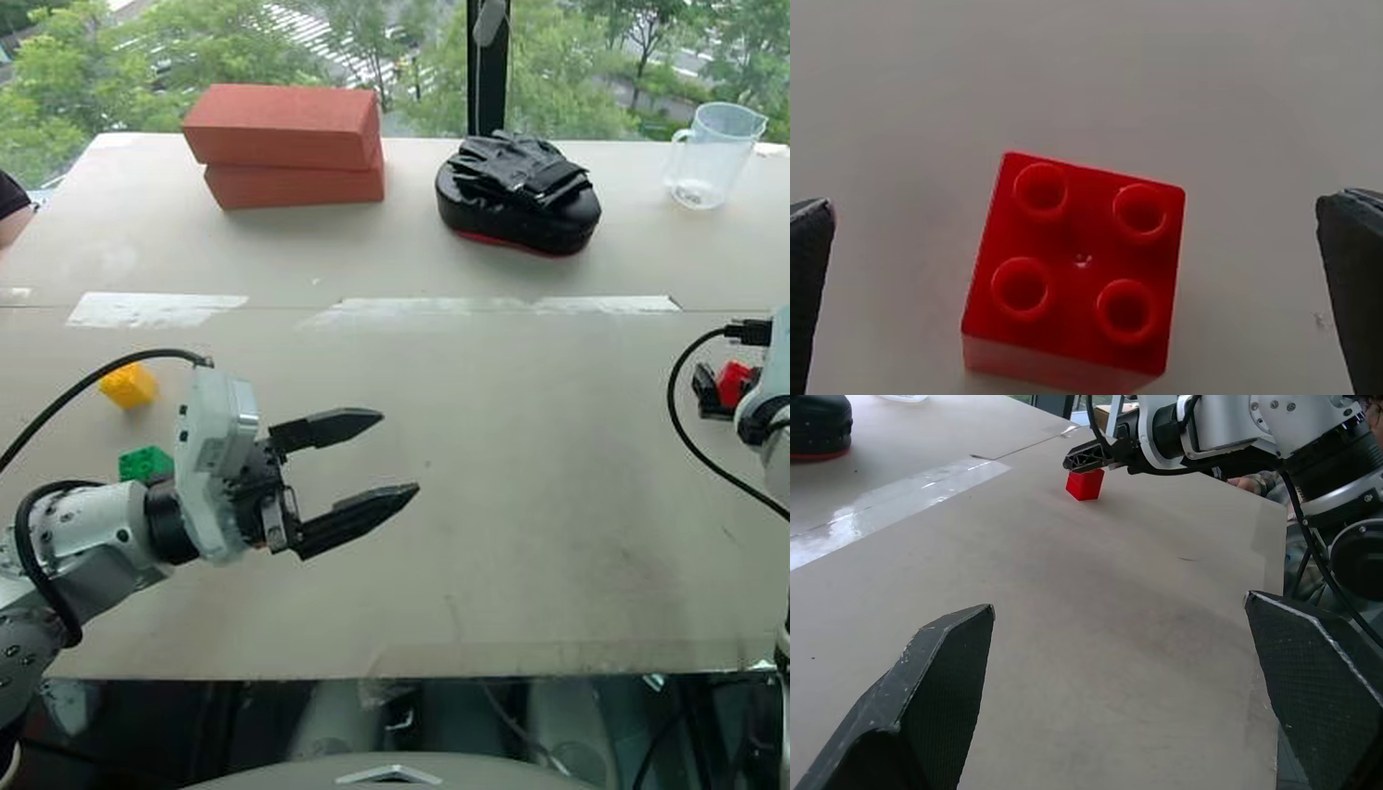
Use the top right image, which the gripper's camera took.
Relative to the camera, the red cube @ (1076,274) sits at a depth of 10.8 cm.
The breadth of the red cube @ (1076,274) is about 3.1 cm.
